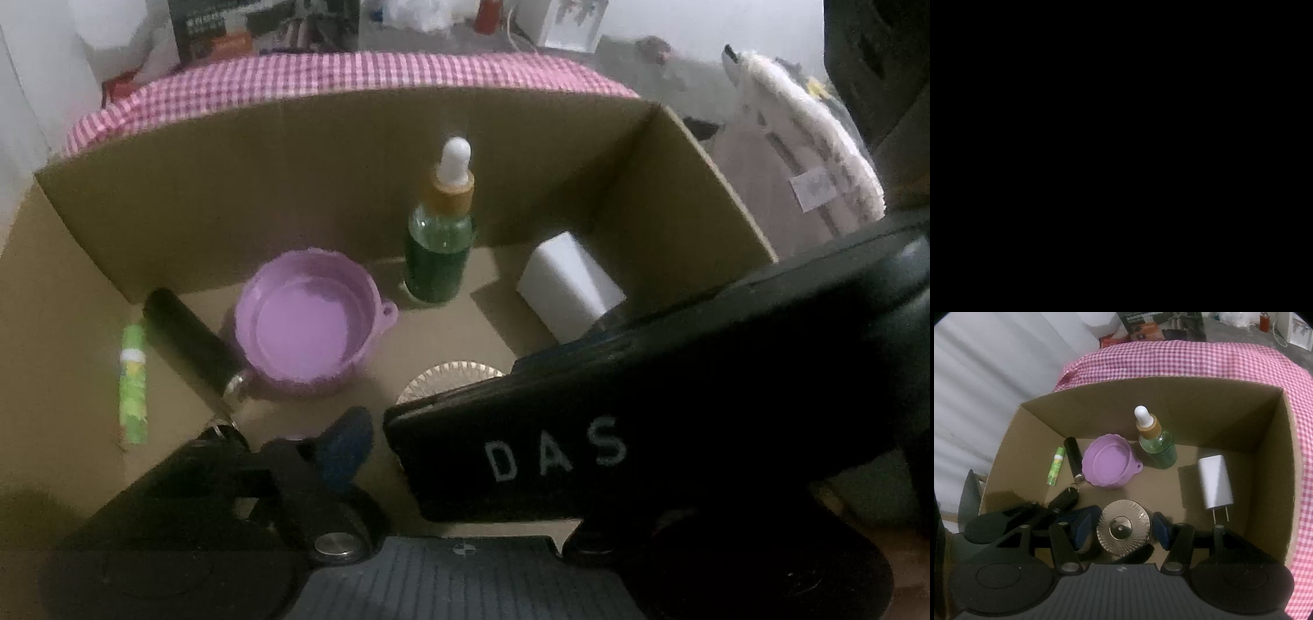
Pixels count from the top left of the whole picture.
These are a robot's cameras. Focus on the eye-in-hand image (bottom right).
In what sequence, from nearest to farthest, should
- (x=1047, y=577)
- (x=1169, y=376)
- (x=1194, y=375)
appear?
(x=1047, y=577)
(x=1169, y=376)
(x=1194, y=375)

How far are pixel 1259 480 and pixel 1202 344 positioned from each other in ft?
0.821

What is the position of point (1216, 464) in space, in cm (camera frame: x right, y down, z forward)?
(8.5, -0.8, 14.4)

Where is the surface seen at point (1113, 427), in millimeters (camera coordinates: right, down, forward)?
(-11, -57, 215)

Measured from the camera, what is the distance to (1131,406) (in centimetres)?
16.4

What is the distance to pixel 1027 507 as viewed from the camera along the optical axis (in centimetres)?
15.0

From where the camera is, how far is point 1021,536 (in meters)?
0.076

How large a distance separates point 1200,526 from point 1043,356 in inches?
50.97

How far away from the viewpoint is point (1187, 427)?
167mm

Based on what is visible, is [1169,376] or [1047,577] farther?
[1169,376]

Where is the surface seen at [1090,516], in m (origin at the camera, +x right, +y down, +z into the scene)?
(-0.023, 0.031, 0.124)

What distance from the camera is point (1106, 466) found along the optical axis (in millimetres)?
232

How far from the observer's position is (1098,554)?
7.94 inches

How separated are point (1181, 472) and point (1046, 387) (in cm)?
124.6

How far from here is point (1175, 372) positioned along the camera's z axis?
0.806ft

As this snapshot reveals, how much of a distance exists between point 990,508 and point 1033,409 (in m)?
0.151

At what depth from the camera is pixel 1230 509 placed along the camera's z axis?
0.162 m

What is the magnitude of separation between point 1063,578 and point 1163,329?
1062 millimetres

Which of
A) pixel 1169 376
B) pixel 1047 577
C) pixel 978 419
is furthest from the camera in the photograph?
pixel 978 419

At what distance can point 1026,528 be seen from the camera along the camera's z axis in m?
0.083

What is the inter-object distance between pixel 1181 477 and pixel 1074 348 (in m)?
1.403

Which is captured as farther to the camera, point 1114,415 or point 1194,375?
point 1194,375
